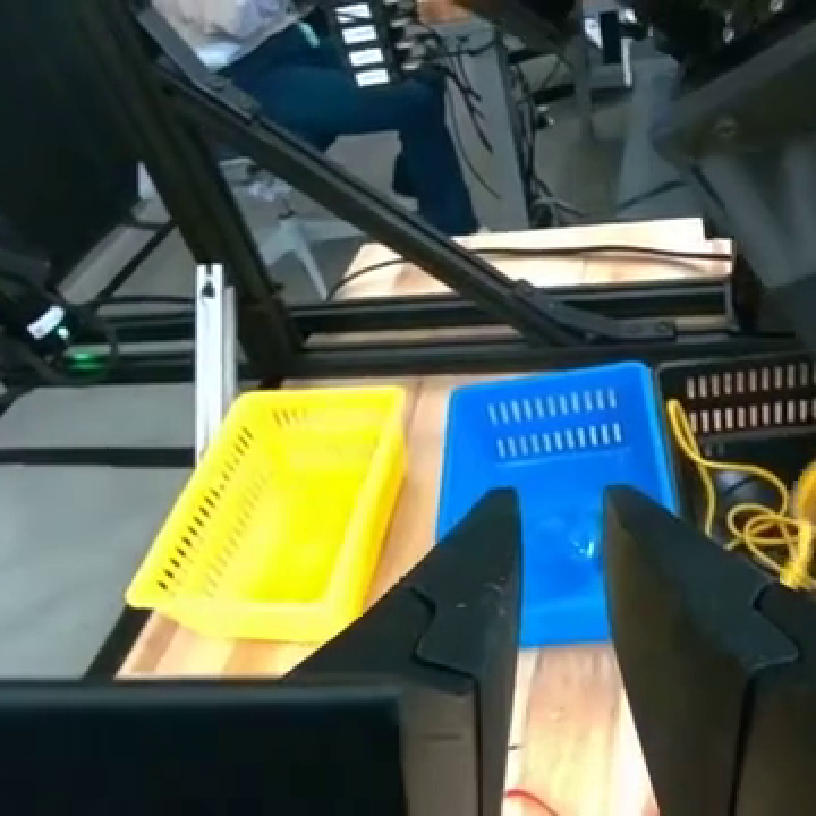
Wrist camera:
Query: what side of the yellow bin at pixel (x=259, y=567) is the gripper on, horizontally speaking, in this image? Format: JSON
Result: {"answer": "right"}
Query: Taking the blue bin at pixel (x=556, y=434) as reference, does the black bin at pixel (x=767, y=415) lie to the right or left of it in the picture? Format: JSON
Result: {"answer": "right"}
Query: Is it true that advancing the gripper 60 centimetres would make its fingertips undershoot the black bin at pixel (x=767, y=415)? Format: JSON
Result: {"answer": false}
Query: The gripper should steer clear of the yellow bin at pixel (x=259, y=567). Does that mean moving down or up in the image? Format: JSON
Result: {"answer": "up"}
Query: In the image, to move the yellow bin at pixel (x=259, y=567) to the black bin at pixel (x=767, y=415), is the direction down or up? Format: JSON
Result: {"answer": "up"}
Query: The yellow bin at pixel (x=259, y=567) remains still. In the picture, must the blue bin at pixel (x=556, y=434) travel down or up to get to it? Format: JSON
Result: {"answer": "down"}
